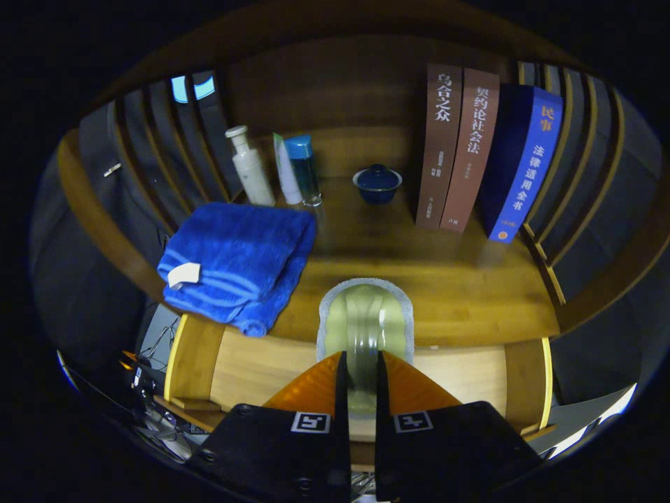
The segment joining the spot at (532, 285) and the countertop @ (442, 279) has a length of 13.4 centimeters.
The segment joining the towel @ (240, 262) and the drawer @ (280, 366) has a length of 19.3 centimeters.
The segment joining the spot at (502, 325) and the spot at (468, 281) has a length of 7.5 centimeters.
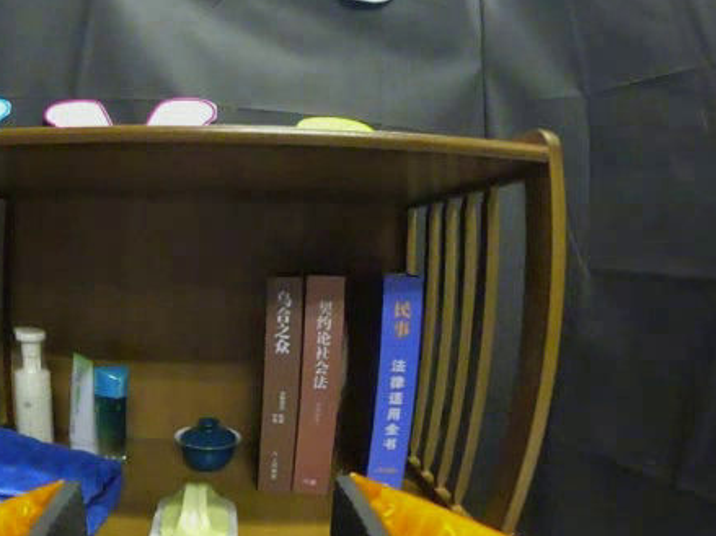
The segment joining the pale soap dish @ (194, 525) and the white bottle @ (33, 385) has a length of 28.3 centimeters.
The segment joining the spot at (278, 523) and the little blue cup @ (207, 445) has a length of 14.6 centimeters.
The segment joining the spot at (406, 96) and the spot at (258, 21) has a length of 35.2 centimeters.
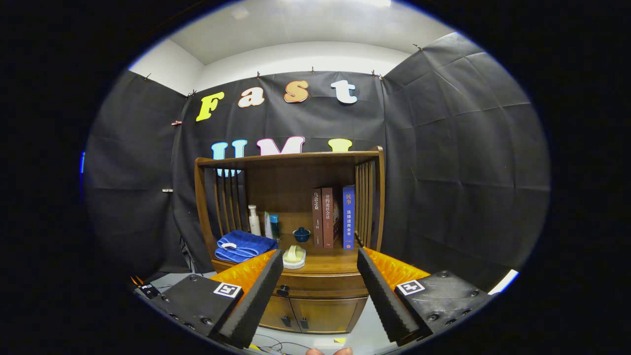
The segment joining the countertop @ (329, 262) and the drawer @ (315, 285) has a length of 10.1 centimeters.
The segment joining the spot at (330, 239) and the spot at (207, 279) has a length of 55.8 centimeters.
The segment joining the spot at (405, 132) and the spot at (258, 174) has a length of 94.7 centimeters.
